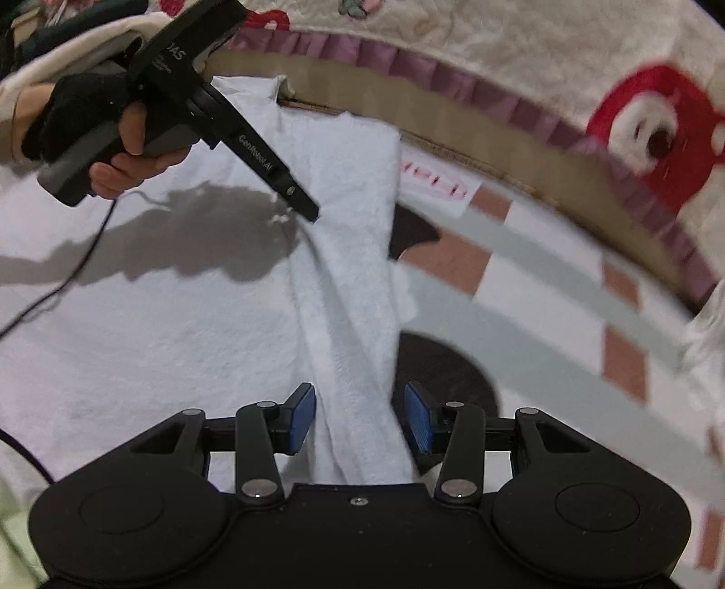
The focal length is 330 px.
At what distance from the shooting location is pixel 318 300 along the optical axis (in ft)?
0.773

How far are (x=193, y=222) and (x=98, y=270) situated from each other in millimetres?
97

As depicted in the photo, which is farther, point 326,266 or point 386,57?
point 386,57

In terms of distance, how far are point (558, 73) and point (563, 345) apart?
0.335 m

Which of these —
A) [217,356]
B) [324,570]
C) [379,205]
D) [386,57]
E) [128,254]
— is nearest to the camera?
[324,570]

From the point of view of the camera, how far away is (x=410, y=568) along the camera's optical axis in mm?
39

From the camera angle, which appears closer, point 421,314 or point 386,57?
point 421,314

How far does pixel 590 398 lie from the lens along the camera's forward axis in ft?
0.723

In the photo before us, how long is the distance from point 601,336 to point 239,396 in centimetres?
31.9

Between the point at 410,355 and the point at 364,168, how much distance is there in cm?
23.7

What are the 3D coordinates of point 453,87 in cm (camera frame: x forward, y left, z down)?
(37.0, -13.1, -30.4)

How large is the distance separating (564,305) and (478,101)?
0.959ft

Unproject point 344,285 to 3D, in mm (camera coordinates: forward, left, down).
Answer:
(248, 9, -19)

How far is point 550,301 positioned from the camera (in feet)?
0.919

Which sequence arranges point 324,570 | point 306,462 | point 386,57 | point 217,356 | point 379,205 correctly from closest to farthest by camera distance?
point 324,570 → point 306,462 → point 217,356 → point 379,205 → point 386,57

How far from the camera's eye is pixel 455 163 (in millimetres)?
422

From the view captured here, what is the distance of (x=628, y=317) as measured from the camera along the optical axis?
29.0 cm

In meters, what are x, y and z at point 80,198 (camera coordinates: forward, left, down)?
(0.176, 0.204, -0.083)

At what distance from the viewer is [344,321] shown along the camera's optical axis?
0.229 m

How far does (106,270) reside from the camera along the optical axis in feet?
0.730

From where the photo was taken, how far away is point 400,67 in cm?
38.5

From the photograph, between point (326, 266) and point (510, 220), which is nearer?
point (326, 266)

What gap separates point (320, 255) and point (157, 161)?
0.484ft
